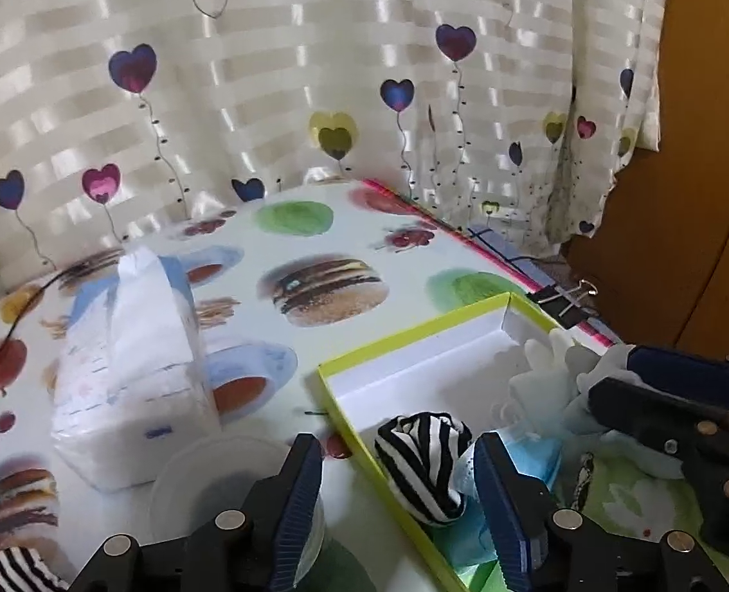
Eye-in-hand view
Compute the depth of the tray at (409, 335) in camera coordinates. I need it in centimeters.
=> 23.9 cm
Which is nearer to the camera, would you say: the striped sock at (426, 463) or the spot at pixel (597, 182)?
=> The striped sock at (426, 463)
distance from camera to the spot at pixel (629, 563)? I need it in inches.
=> 2.1 in
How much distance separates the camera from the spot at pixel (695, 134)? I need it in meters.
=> 0.562 m
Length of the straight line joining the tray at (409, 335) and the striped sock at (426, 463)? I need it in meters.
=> 0.099 m
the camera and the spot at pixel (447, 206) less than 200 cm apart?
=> Yep
